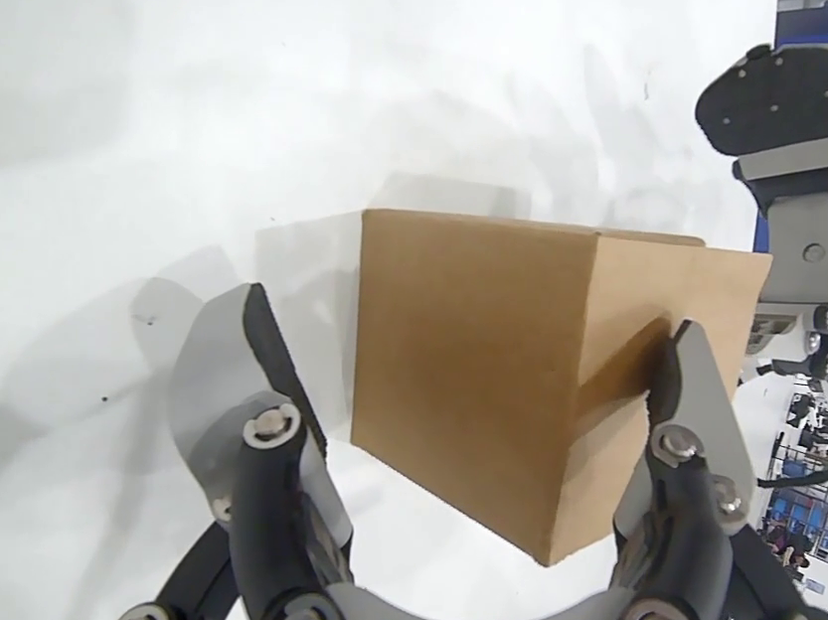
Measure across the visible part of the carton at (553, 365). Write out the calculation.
Physical size: about 8.3 cm
Edge pixels: (535, 559), (567, 225)
Size in the image = sqrt((567 - 535)^2 + (559 - 225)^2) = 336 px
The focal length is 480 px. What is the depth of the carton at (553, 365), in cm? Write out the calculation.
Depth = focal length * physical size / size in the image = 480 * 8.3 / 336 = 11.9 cm
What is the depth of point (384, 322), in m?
0.148
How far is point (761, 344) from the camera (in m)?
0.195
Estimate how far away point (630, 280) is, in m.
0.112
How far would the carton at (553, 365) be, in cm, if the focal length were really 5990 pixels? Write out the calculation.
Depth = focal length * physical size / size in the image = 5990 * 8.3 / 336 = 148.0 cm
